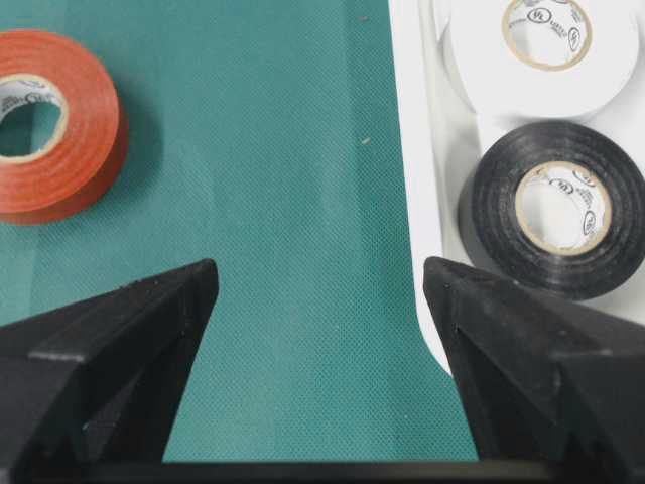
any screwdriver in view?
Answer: No, there's no screwdriver in view.
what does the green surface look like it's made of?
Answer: It looks like a woven fabric or a textured cloth-like mat.
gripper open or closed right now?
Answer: It's open, with a wide gap between the two fingers.
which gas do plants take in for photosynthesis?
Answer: Carbon dioxide
What's the camera depth reading for the red tape at pixel (50, 125) (centimeters)? Number only.
Answer: 26.3
